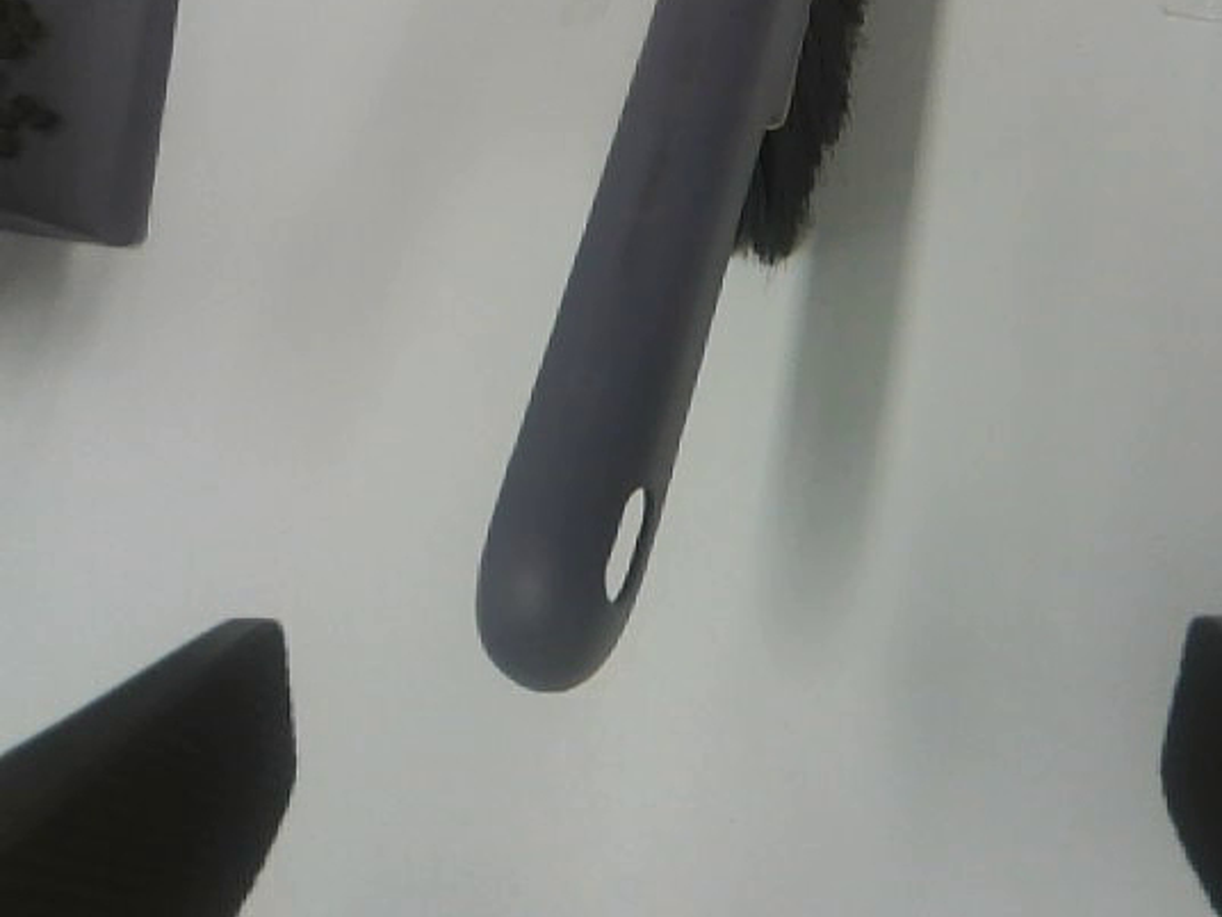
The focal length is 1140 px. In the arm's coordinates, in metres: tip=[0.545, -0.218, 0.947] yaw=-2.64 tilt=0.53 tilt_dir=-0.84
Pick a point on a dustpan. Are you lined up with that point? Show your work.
Dustpan: at (80, 53)
Going straight down, the gripper lands at: (806, 624)
Offset right in the picture ~ -0.261 m
Offset up in the picture ~ 0.199 m
Picture right, in the arm's axes = (cos(yaw), sin(yaw)) = (cos(-2.64), sin(-2.64)) = (-0.877, -0.481)
Picture up, in the arm's axes = (-sin(yaw), cos(yaw)) = (0.481, -0.877)
Move = offset right * picture right + offset up * picture up = -0.261 * (-0.877, -0.481) + 0.199 * (0.481, -0.877) = (0.325, -0.049) m
Target = tip + move = (0.545, -0.218) + (0.325, -0.049) = (0.870, -0.267) m
Length of the move = sqrt(0.325**2 + (-0.049)**2) = 0.329 m
Lined up (within 0.02 m)? 0.329 >= 0.02, so no
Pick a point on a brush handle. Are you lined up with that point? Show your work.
Brush handle: at (662, 263)
Going straight down, the gripper lands at: (806, 624)
Offset right in the picture ~ -0.023 m
Offset up in the picture ~ 0.072 m
Picture right, in the arm's axes = (cos(yaw), sin(yaw)) = (cos(-2.64), sin(-2.64)) = (-0.877, -0.481)
Picture up, in the arm's axes = (-sin(yaw), cos(yaw)) = (0.481, -0.877)
Move = offset right * picture right + offset up * picture up = -0.023 * (-0.877, -0.481) + 0.072 * (0.481, -0.877) = (0.055, -0.052) m
Target = tip + move = (0.545, -0.218) + (0.055, -0.052) = (0.600, -0.270) m
Length of the move = sqrt(0.055**2 + (-0.052)**2) = 0.076 m
Lined up (within 0.02 m)? 0.076 >= 0.02, so no
